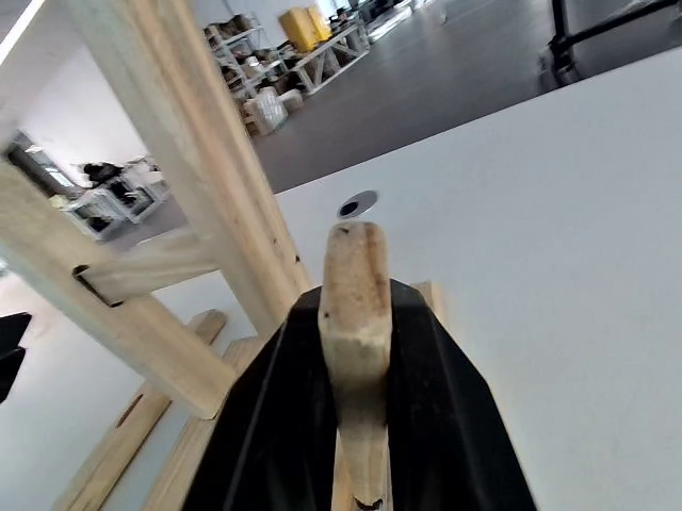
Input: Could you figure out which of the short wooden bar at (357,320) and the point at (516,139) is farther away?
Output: point at (516,139)
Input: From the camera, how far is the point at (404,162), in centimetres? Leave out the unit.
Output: 40.8
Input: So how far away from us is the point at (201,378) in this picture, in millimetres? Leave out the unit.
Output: 229
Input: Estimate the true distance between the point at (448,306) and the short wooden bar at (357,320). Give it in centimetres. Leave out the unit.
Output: 18.3
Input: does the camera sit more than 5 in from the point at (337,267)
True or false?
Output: False.
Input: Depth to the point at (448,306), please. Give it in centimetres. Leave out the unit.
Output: 22.8
